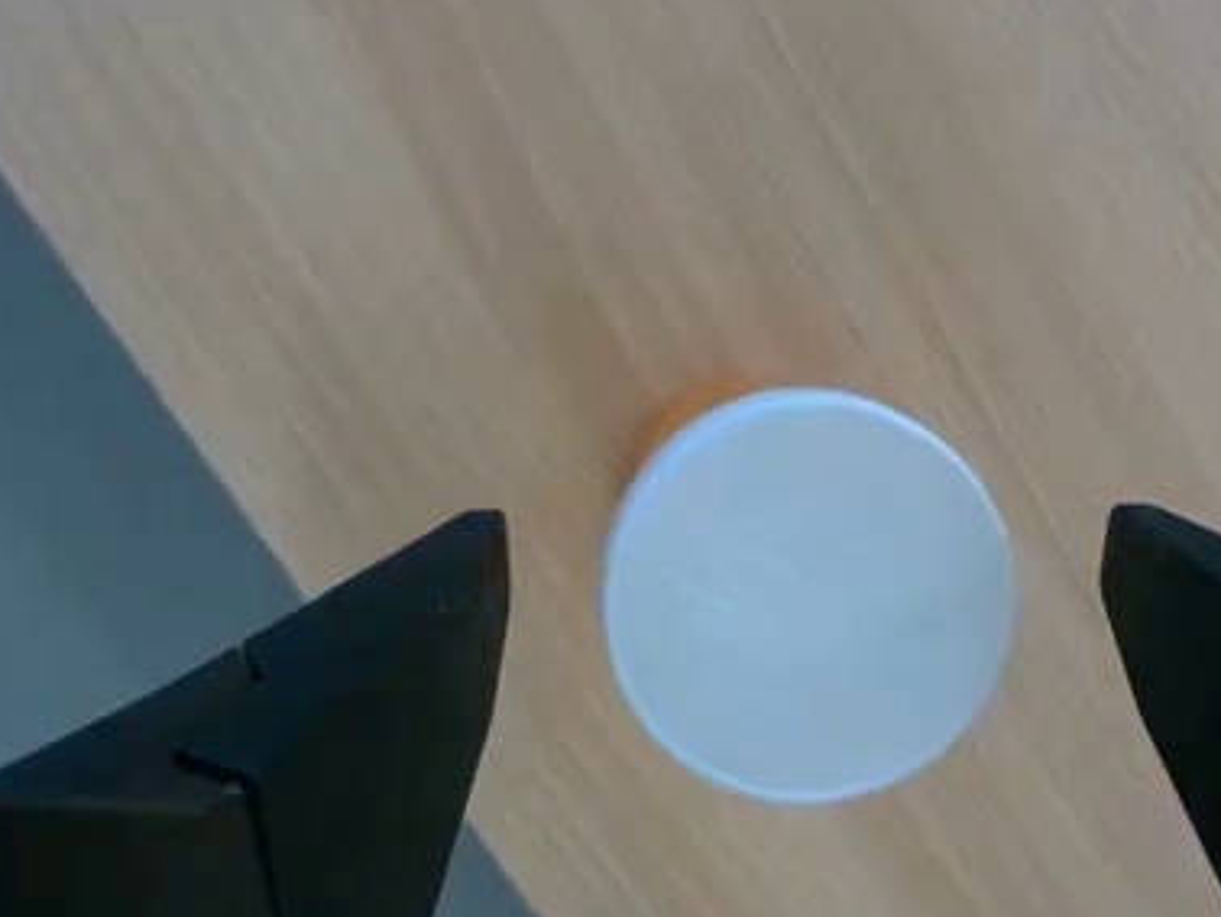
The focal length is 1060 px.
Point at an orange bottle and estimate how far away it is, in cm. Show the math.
Pixel: (808, 588)
Opposite edges: (778, 391), (837, 802)
Size in the image = √((837 − 778)² + (802 − 391)²) = 415 px
True size ≈ 4.5 cm
Distance from the camera = focal length × true size / size in the image = 1060 × 4.5 / 415 = 11.5 cm
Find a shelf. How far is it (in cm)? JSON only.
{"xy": [1063, 166], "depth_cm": 17.8}
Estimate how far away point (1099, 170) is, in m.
0.18
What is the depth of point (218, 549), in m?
0.21
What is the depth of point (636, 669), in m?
0.11
